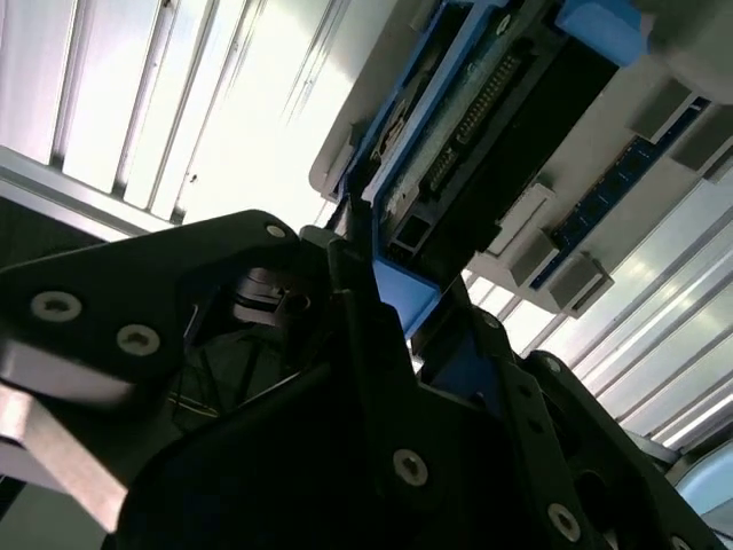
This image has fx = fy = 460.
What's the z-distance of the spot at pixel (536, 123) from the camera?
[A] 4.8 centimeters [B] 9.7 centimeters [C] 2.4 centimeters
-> B
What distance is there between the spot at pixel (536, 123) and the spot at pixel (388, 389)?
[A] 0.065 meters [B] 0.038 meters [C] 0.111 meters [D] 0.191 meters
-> A
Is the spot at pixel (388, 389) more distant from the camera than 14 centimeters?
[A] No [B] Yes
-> A
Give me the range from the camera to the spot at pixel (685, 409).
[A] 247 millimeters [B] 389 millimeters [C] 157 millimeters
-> B
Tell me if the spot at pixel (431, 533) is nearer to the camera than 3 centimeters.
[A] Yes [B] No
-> B
